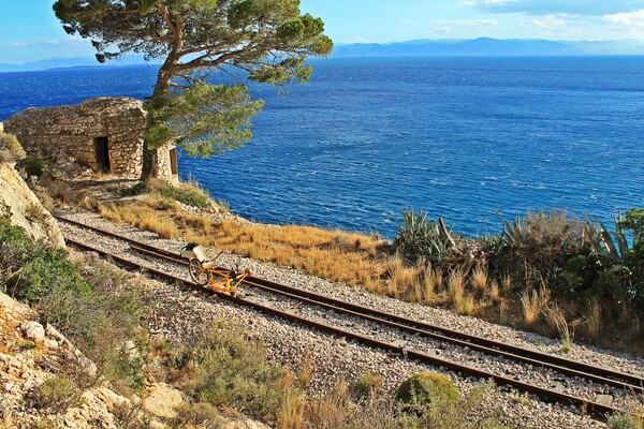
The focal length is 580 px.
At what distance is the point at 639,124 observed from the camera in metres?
58.9

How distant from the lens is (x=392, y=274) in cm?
1416

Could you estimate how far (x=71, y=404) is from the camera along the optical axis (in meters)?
5.66

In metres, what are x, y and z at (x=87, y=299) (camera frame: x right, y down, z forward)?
(-3.49, 1.27, 8.59)

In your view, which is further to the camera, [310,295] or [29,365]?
[310,295]

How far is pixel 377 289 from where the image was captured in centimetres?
1330

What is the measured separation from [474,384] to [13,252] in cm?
734

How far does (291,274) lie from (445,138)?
40.7m

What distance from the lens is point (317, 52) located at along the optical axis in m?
20.7

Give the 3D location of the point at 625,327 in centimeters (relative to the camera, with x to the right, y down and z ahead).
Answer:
(581, 217, 1105)

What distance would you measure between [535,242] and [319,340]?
22.1 feet

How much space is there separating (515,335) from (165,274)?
7477mm

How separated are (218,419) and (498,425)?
352 cm

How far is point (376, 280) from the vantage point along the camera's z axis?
13891 mm

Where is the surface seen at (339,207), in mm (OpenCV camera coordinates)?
(973, -383, 31672)

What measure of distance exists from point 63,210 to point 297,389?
45.2 feet

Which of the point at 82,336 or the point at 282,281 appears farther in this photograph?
the point at 282,281

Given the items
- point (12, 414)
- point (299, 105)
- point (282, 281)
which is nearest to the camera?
point (12, 414)

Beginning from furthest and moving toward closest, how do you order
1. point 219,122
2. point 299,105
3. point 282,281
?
point 299,105, point 219,122, point 282,281

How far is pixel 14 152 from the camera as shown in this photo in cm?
1248

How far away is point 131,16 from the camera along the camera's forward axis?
20.8 metres

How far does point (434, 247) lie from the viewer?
1530 cm

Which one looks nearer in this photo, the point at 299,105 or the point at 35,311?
the point at 35,311
